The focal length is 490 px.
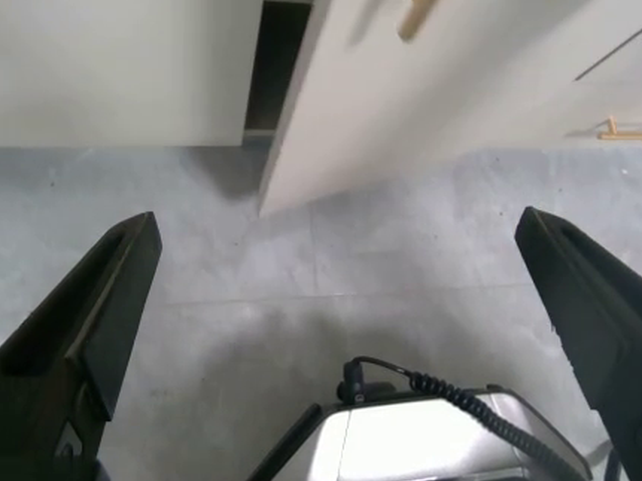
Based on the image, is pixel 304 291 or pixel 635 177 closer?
pixel 304 291

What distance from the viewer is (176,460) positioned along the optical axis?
693mm

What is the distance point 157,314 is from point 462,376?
0.51 m

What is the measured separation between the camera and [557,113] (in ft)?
2.38

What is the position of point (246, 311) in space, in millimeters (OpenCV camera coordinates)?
(-118, 112, 763)

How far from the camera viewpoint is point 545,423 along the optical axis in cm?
58.7

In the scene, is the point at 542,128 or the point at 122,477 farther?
the point at 542,128

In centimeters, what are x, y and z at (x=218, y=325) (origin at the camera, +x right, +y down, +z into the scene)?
(-16.0, 13.1, 74.8)

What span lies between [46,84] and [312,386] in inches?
21.46

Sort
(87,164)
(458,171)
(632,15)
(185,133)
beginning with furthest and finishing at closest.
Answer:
(458,171), (87,164), (185,133), (632,15)

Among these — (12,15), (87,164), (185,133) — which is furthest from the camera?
(87,164)

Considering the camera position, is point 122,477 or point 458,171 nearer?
point 122,477

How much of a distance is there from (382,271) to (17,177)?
23.23 inches

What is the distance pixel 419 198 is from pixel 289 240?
24.8 centimetres

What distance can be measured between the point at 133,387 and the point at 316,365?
27.7 centimetres

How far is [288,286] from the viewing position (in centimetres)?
78.7

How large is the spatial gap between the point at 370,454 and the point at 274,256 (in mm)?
361

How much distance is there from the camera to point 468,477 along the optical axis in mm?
546

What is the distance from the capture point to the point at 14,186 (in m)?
0.71

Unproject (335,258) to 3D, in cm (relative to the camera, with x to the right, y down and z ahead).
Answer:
(2.3, 3.0, 81.5)

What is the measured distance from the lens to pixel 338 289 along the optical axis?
0.81 metres

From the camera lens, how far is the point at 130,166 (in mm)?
765

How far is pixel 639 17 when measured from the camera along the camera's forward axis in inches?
19.78
